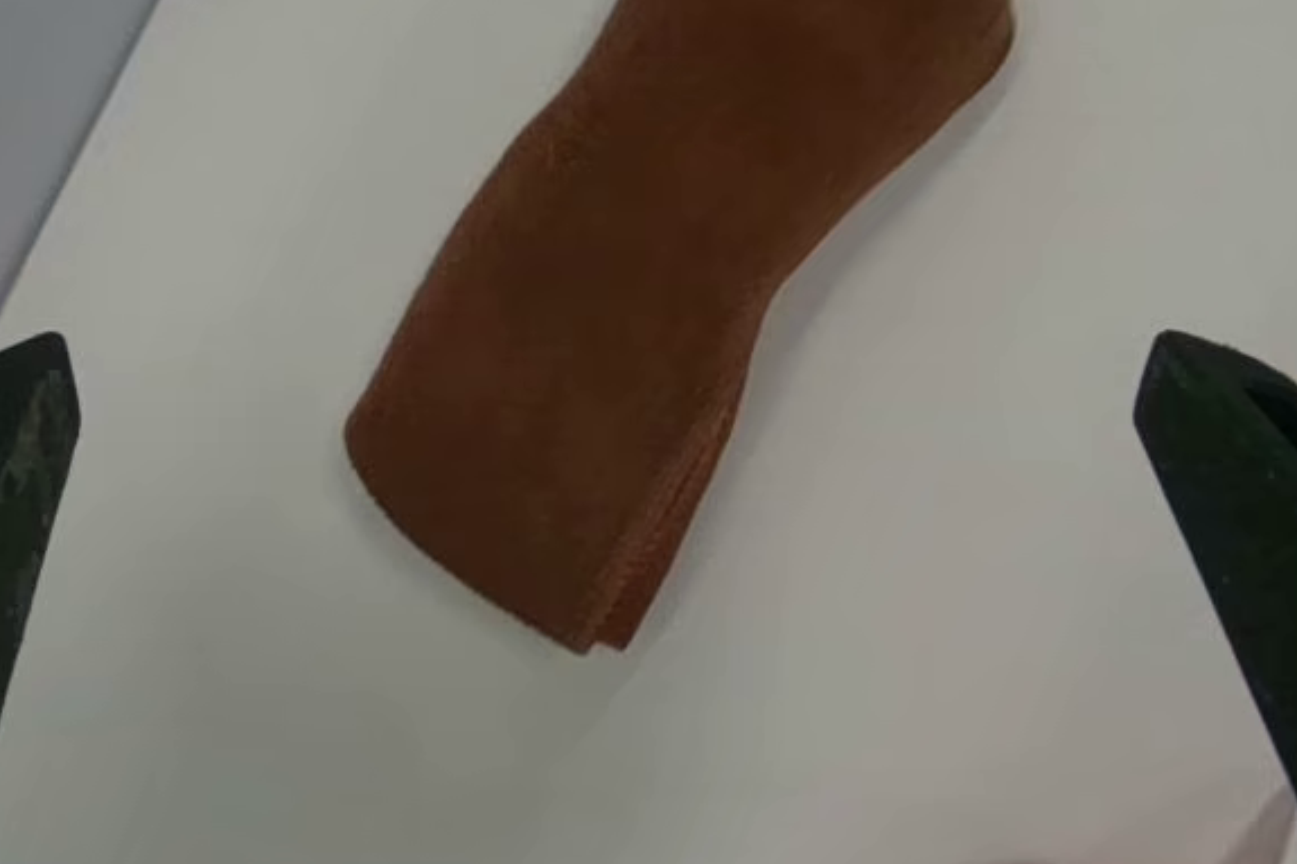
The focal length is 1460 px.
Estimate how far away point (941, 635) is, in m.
0.31
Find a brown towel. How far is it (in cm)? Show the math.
Pixel: (806, 30)
Opposite edges: (519, 136), (770, 298)
Apparent size = √((770 - 519)² + (298 - 136)²) = 299 px
Real size ≈ 6.0 cm
Distance = focal length × real size / apparent size = 1460 × 6.0 / 299 = 29.3 cm
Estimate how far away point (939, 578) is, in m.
0.31
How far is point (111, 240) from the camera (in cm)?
40.9
